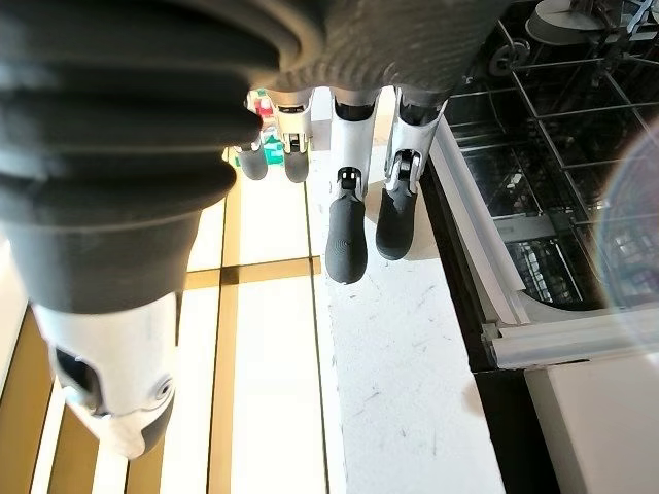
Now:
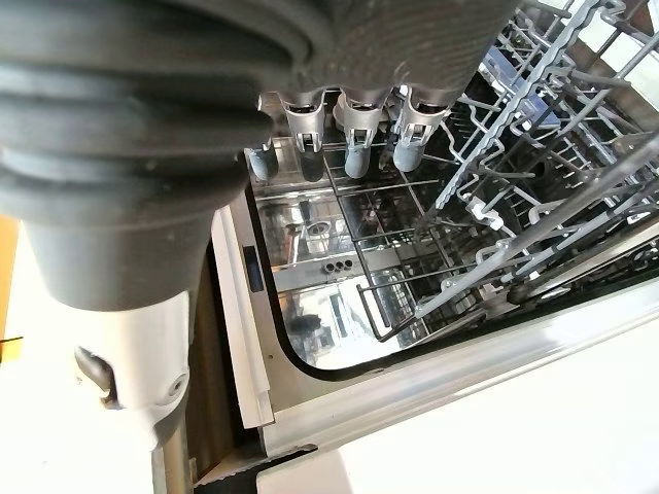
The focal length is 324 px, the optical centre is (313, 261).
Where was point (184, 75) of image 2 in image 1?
on the gripper
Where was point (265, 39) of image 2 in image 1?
on the gripper
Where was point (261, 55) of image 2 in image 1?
on the gripper
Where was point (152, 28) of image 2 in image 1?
on the gripper
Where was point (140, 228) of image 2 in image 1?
on the gripper
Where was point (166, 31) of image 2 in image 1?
on the gripper
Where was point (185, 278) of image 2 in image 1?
on the gripper
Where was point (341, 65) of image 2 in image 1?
on the gripper
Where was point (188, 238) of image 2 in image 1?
on the gripper
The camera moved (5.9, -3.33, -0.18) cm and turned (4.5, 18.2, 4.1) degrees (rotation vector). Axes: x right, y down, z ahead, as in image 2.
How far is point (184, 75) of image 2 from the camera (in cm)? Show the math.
Same point in image 1: it moves with the camera, so can't triangulate
Estimated depth ≈ 4.8 cm
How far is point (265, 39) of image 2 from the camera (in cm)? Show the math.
Same point in image 1: it moves with the camera, so can't triangulate
Estimated depth ≈ 5.4 cm
